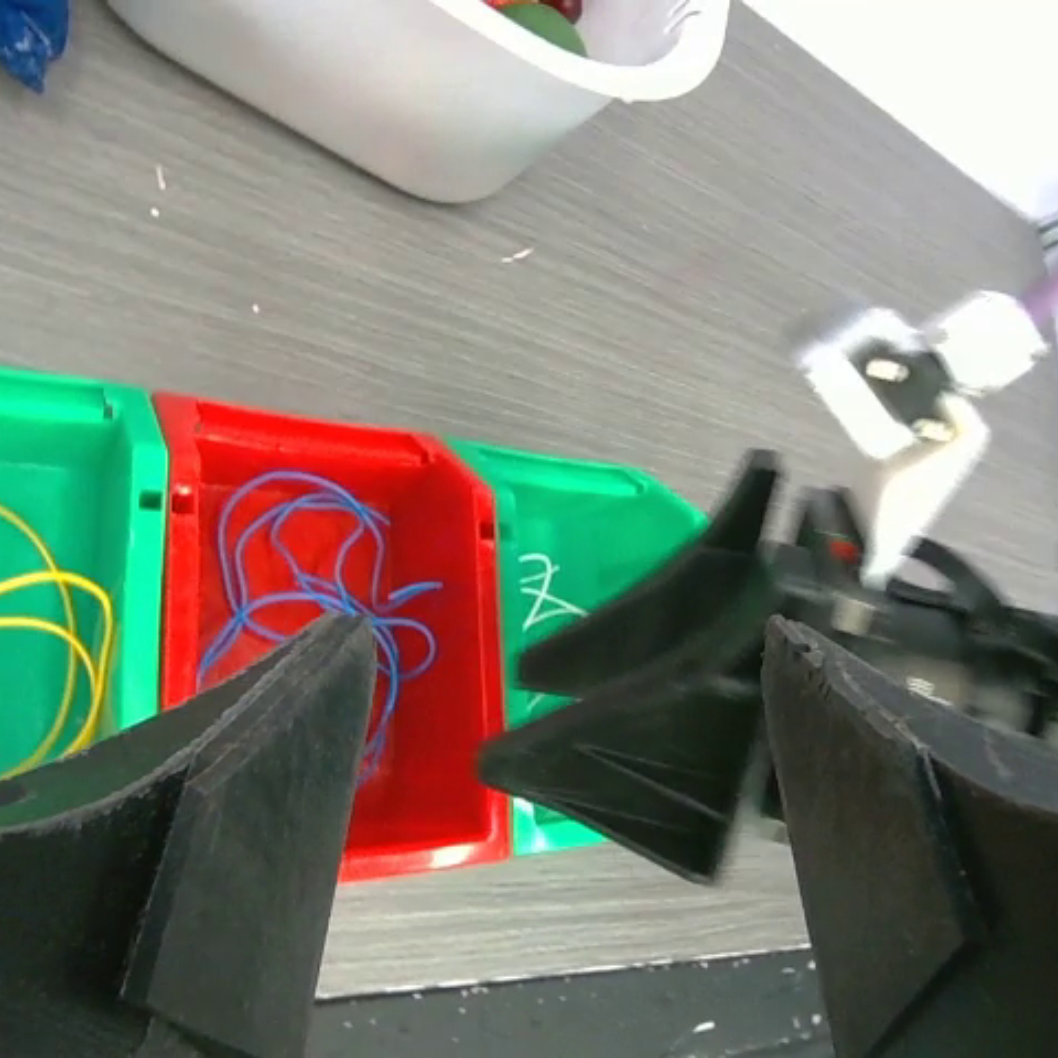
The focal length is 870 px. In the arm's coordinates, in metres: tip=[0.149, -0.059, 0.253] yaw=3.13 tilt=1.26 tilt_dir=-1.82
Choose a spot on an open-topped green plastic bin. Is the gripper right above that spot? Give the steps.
Open-topped green plastic bin: pixel (580, 527)
Spot straight below the gripper: (201, 731)
Offset right in the image ≈ 0.178 m
Offset up in the image ≈ 0.115 m
Image right, in the arm's axes = (cos(yaw), sin(yaw)) = (cos(3.13), sin(3.13)) = (-1.000, 0.012)
Image up, in the arm's axes = (-sin(yaw), cos(yaw)) = (-0.012, -1.000)
Move = offset right × image right + offset up × image up = 0.178 × (-1.000, 0.012) + 0.115 × (-0.012, -1.000) = (-0.179, -0.113) m
Goal = tip + move = (0.149, -0.059) + (-0.179, -0.113) = (-0.030, -0.172) m
Distance to move = √((-0.179)² + (-0.113)²) = 0.212 m
Lined up (within 0.02 m)? 0.212 ≥ 0.02, so no
